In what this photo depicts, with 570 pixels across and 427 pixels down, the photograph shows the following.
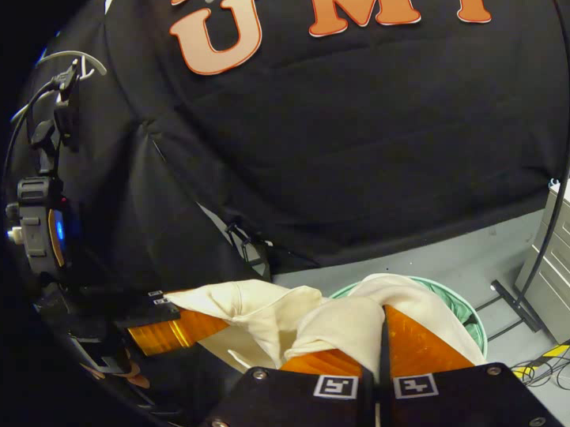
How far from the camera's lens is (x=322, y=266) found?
1.107 metres

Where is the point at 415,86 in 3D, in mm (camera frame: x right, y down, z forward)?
(369, -446, 602)

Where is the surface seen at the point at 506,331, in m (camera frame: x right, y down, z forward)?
(0.650, 0.476, 0.496)

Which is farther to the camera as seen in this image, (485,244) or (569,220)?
(485,244)

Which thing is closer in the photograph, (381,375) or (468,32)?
(381,375)

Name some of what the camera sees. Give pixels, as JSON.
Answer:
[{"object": "green hamper", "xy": [469, 315]}]

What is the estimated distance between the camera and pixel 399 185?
817 mm

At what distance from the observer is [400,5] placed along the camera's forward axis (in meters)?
0.453

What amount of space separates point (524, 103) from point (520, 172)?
0.341m

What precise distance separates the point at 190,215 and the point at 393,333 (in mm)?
916

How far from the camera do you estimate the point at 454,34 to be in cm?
46.8

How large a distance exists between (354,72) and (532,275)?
3.003ft

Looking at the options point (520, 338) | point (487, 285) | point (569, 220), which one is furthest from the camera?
point (487, 285)

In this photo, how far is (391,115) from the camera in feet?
2.209

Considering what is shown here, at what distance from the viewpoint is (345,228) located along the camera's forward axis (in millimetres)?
990

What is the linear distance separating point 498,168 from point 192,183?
47.43 inches

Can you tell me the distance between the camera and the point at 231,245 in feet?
3.242

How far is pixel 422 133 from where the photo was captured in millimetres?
684
